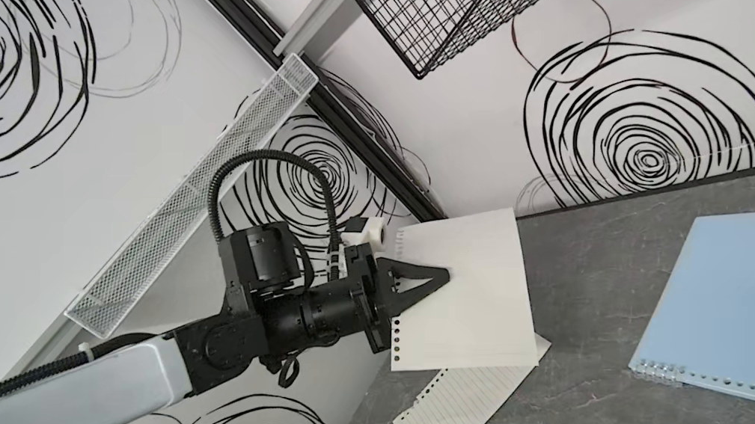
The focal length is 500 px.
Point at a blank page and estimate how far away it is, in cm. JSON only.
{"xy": [470, 297], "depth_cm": 51.7}
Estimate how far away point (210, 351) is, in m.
0.443
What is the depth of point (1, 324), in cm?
60.3
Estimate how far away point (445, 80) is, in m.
0.743
